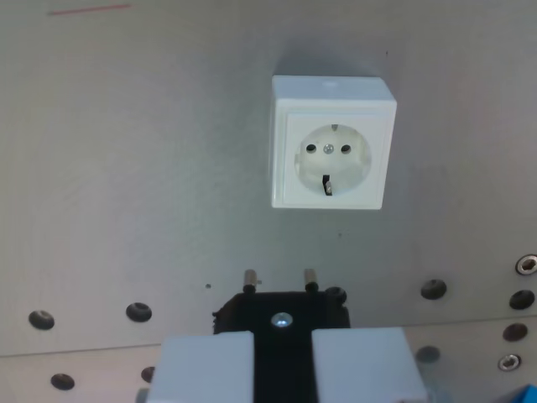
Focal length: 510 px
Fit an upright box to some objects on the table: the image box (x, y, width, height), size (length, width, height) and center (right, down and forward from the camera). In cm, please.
1. white power socket: [271, 76, 126, 133]; [6.1, 5.6, 5.7]; [3.1, -3.4, 27.3] cm

